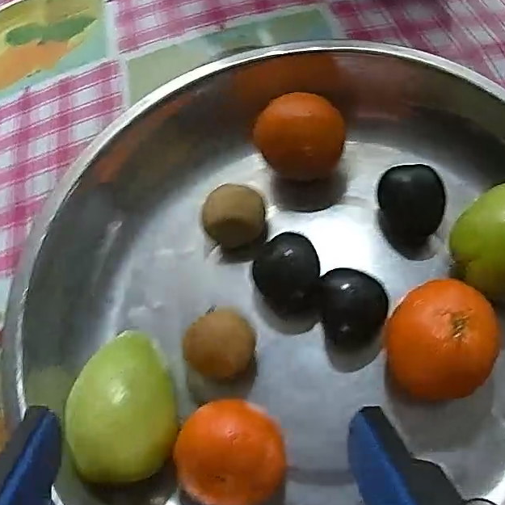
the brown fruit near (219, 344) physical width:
25 millimetres.
